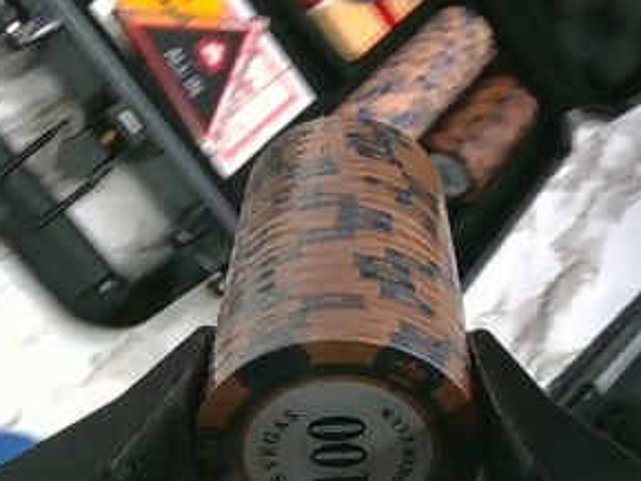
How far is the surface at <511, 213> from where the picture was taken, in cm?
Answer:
44.9 cm.
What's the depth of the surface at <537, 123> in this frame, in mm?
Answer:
483 mm.
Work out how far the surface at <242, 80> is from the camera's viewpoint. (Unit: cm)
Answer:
39.2 cm.
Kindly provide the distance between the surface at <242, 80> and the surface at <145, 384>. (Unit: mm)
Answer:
287 mm.
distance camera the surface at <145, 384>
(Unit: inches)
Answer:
4.7 in.
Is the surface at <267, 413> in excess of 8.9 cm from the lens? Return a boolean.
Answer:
True
